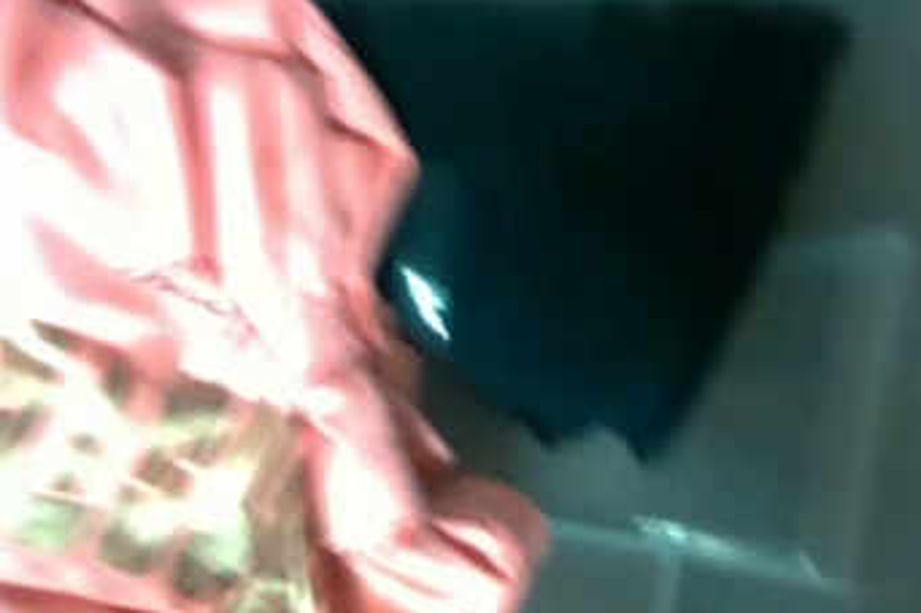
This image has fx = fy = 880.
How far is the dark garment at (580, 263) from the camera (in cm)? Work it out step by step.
Physical size: about 13.1 cm
Opposite edges: (579, 430), (583, 6)
Size in the image = sqrt((583 - 579)^2 + (430 - 6)^2) = 424 px
Distance from the camera = focal length * physical size / size in the image = 880 * 13.1 / 424 = 27.2 cm
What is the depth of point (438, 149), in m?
0.263
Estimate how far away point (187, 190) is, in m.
0.218
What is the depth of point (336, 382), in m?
0.230
